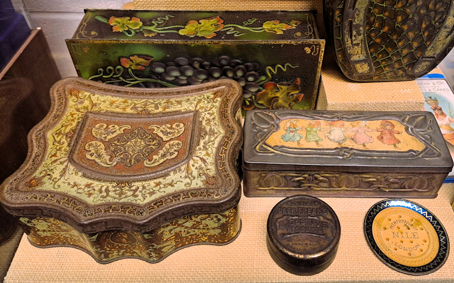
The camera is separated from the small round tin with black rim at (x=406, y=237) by 453 mm.
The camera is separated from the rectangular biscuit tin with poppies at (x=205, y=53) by 502 mm.
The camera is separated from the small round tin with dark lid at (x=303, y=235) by 430 mm.
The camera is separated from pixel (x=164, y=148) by 454 mm.
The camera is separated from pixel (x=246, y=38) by 499 mm.
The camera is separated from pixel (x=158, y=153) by 451 mm.
